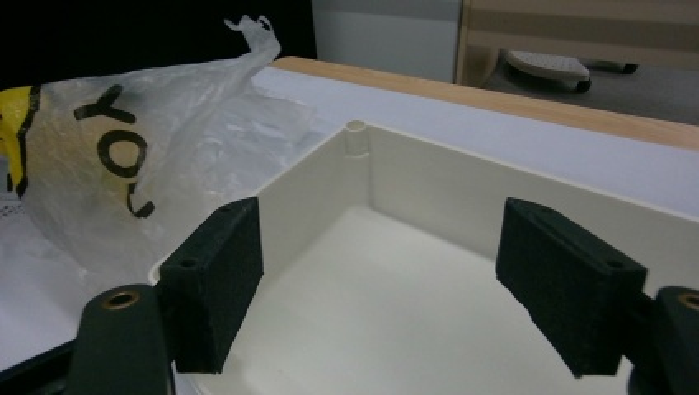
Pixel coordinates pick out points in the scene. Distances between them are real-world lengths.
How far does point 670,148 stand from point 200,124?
43.0 centimetres

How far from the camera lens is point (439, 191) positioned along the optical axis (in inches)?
10.65

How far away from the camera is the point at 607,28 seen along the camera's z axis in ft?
3.69

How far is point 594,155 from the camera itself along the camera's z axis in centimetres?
35.3

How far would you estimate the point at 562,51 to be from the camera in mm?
1236

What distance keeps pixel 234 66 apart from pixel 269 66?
48.4cm

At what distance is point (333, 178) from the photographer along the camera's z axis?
289mm

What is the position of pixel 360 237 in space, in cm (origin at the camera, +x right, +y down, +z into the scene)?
(1.0, 3.3, 29.7)

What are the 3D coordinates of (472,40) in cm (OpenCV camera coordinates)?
(48.1, -61.4, 137.8)

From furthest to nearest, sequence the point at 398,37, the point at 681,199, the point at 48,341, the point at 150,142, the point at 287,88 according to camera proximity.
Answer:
the point at 398,37 > the point at 287,88 > the point at 681,199 > the point at 48,341 > the point at 150,142

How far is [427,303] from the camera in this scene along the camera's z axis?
0.25 metres

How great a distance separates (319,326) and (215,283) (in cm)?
18.3

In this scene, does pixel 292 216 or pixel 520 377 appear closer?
pixel 520 377

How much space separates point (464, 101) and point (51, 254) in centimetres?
49.1

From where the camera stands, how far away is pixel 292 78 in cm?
57.3

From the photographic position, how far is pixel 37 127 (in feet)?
0.61

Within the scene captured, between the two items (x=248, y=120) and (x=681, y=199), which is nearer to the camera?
(x=681, y=199)

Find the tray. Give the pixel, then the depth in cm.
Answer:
(462, 198), 26.0 cm
